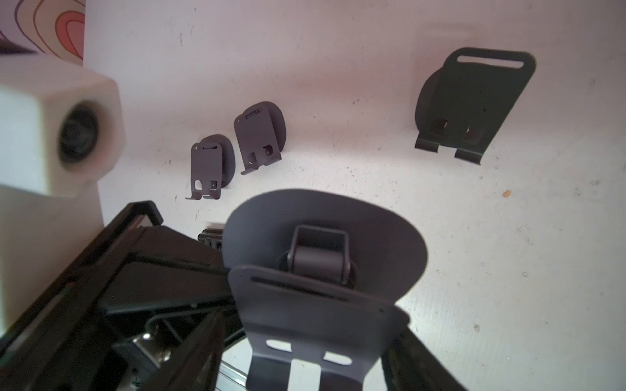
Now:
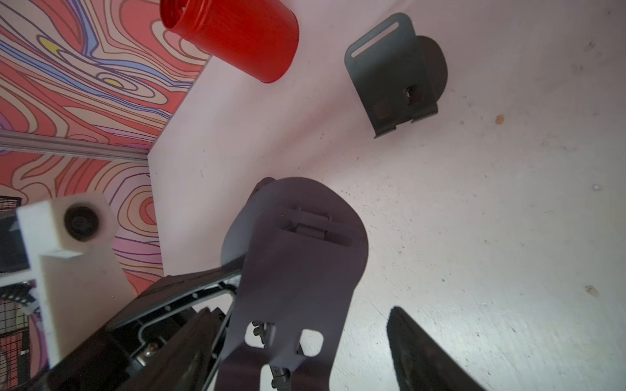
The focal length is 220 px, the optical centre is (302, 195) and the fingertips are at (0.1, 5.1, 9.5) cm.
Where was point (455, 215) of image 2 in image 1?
[429, 242]
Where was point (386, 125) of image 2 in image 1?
[428, 140]
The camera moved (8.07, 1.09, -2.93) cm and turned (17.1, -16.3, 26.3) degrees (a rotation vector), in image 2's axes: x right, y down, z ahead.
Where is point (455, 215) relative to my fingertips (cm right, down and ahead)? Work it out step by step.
Same point in image 1: (429, 242)
Lens distortion: small
With the camera's turn undone = (429, 242) rotated by (-17.1, 16.3, -26.3) degrees = (577, 233)
Parallax in x = 577 - 455 = 122 px
Pixels from centre = 577 - 302 = 275 px
Depth = (focal length * move right - pixels from centre * move ahead) / parallax = (220 * 8.07 - 275 * (-2.93)) / 122 = (1775.4 - (-805.75)) / 122 = 2581.15 / 122 = 21.2 cm
Right of the camera ~ 14.9 cm
Down from the camera ~ 1.8 cm
From the fingertips = (right, down, depth) - fingertips = (14.9, 1.8, 21.2) - (0.1, 5.1, 9.5) = (14.8, -3.3, 11.7) cm
Is that point where the fingertips would close? no
